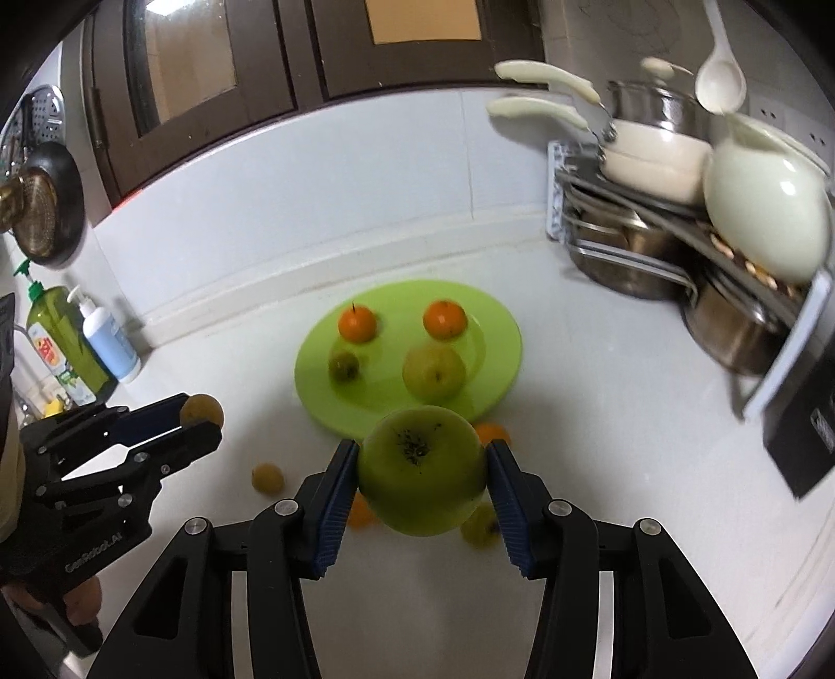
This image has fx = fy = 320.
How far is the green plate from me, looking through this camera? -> 266 mm.
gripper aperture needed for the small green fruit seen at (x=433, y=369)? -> 48 mm.
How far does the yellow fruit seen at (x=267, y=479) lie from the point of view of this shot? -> 216 mm.
